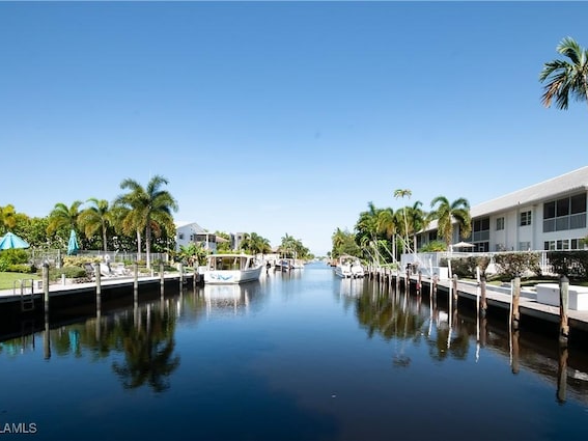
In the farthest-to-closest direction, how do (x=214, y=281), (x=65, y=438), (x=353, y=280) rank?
(x=353, y=280)
(x=214, y=281)
(x=65, y=438)

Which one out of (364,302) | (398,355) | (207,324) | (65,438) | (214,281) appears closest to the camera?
(65,438)

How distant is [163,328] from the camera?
21552mm

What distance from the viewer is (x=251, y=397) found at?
11.3 meters

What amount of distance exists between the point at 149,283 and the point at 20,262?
11560 mm

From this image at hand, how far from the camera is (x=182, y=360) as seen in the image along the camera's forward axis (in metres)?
15.2

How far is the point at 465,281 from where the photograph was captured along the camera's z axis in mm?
32553

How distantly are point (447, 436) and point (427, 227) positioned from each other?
55.5 meters

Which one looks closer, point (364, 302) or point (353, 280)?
point (364, 302)

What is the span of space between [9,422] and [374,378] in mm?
9315

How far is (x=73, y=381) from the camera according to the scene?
12.7 m

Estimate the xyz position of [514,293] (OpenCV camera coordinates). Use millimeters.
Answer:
(8967, 2951, 17911)

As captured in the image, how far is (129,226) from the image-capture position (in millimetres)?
49998

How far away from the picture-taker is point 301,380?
506 inches

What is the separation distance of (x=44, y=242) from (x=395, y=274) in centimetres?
4551

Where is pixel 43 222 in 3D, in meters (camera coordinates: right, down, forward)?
(-33.35, 0.29, 59.15)

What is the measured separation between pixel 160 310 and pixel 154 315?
238 cm

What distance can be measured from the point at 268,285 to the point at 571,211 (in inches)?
1204

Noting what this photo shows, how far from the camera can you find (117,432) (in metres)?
9.24

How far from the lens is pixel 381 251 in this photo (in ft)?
256

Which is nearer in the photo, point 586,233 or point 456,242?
point 586,233

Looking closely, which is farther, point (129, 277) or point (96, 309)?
point (129, 277)

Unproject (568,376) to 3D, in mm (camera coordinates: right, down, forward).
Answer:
(7928, 4490, 12716)
